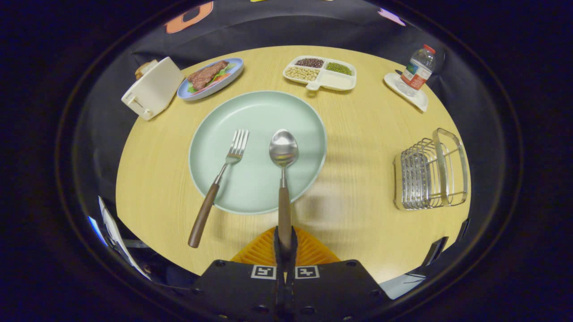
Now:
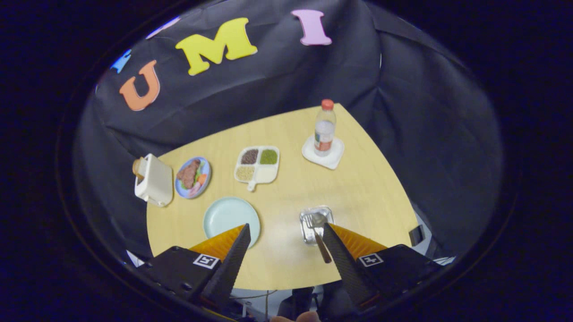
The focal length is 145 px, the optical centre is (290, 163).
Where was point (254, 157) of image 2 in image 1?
[317, 64]
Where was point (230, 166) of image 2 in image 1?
[276, 67]
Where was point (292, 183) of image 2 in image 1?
[376, 104]
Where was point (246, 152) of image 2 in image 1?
[305, 59]
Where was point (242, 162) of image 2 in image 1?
[298, 64]
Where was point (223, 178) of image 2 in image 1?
[260, 78]
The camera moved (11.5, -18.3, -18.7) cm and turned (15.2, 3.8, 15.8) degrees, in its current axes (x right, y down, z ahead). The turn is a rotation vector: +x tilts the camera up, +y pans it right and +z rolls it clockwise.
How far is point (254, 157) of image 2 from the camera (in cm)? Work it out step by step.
In image 1: (317, 64)
Lens distortion: too large to triangulate
Depth by eye ~ 52.6 cm
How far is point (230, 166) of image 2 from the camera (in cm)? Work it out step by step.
In image 1: (276, 67)
Lens distortion: too large to triangulate
Depth by eye ~ 53.0 cm
